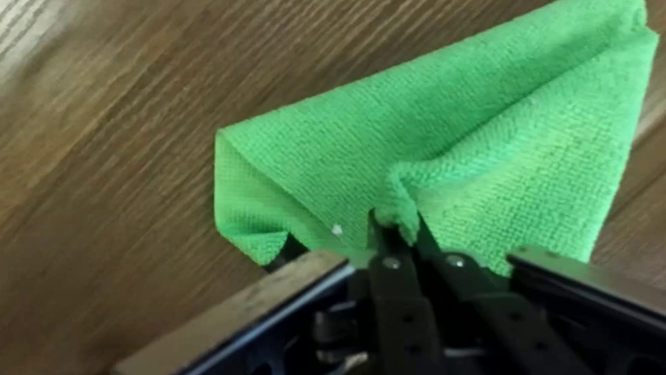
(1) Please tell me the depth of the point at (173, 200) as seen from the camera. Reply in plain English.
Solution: In camera coordinates, the point at (173, 200) has a depth of 8.0 inches.
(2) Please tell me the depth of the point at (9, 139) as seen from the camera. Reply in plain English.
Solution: In camera coordinates, the point at (9, 139) has a depth of 7.2 inches.
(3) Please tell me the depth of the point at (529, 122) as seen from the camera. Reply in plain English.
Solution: In camera coordinates, the point at (529, 122) has a depth of 7.6 inches.
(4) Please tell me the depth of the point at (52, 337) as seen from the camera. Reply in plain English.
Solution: In camera coordinates, the point at (52, 337) has a depth of 8.5 inches.
